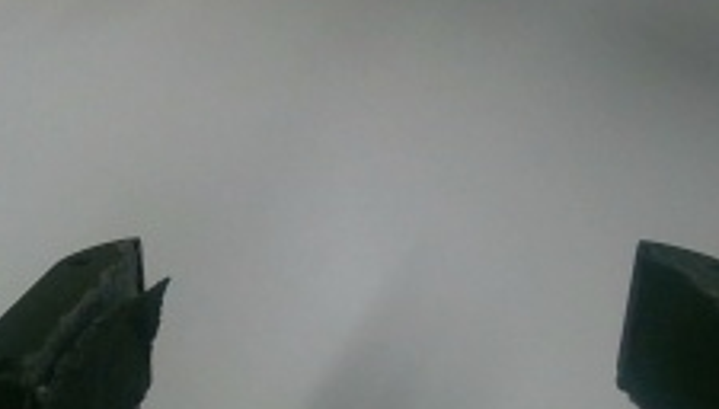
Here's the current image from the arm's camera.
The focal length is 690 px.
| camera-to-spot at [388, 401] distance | 18.0cm |
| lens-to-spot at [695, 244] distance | 23.1cm |
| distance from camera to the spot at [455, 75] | 26.1cm |
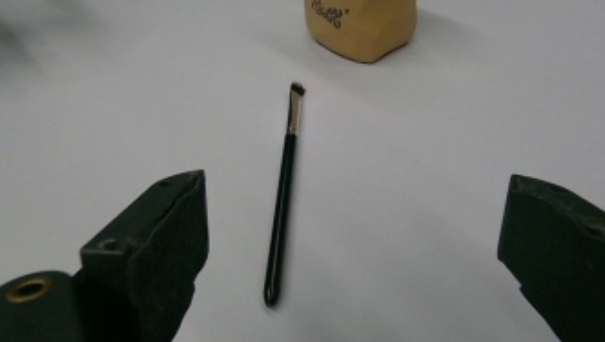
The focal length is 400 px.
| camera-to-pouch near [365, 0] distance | 24.7cm |
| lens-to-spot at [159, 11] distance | 37.2cm |
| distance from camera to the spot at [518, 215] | 8.9cm |
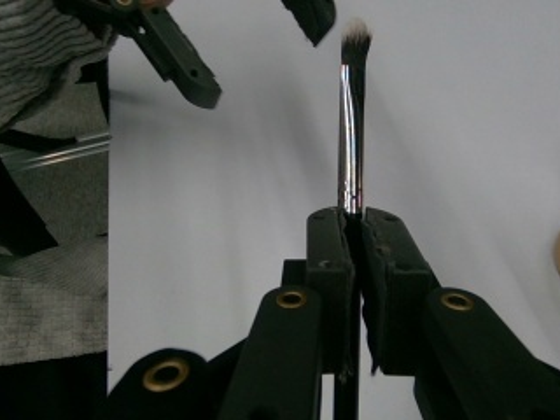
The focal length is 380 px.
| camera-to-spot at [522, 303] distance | 22.0cm |
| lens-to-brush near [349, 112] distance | 9.2cm |
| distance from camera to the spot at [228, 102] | 34.9cm |
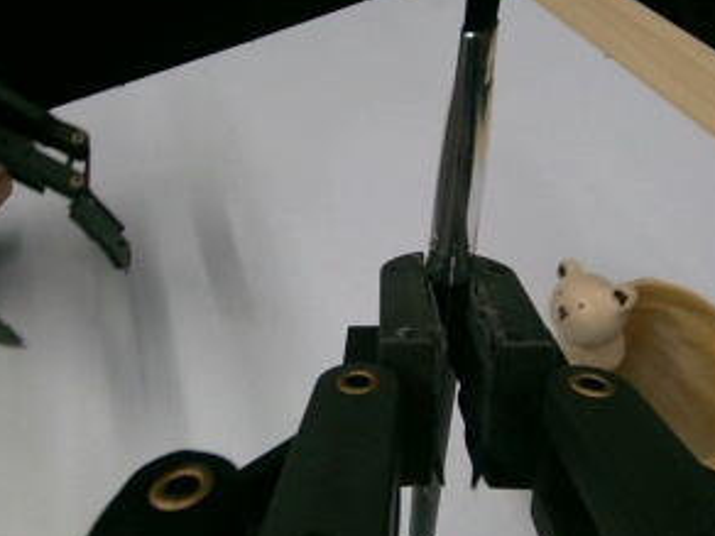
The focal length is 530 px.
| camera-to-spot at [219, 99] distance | 46.1cm |
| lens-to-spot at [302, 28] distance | 50.4cm |
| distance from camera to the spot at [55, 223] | 40.8cm |
